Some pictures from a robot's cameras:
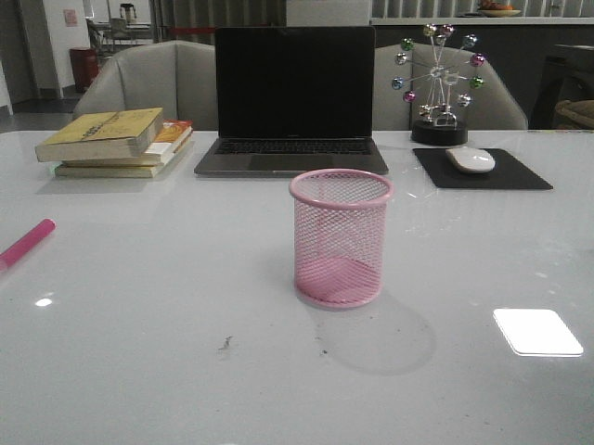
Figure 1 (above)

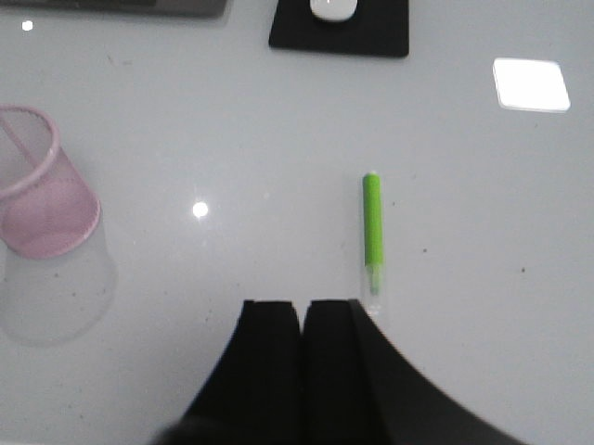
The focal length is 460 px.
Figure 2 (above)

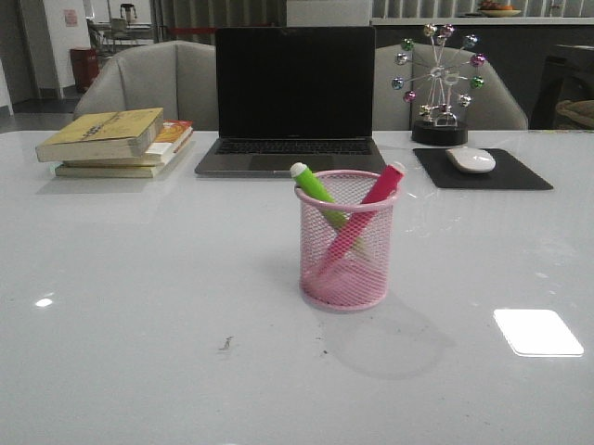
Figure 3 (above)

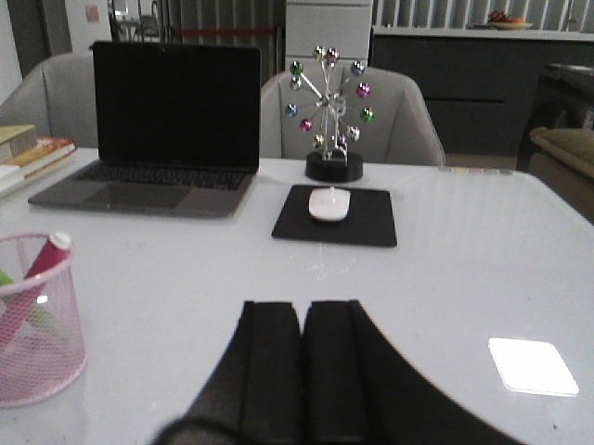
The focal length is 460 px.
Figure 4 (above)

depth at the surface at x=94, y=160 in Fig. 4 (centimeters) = 85
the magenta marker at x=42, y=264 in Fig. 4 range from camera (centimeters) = 33
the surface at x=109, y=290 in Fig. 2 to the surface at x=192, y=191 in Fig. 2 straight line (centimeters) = 11
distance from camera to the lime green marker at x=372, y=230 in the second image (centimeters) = 39
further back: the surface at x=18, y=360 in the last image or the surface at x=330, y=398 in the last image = surface at x=18, y=360 in the last image
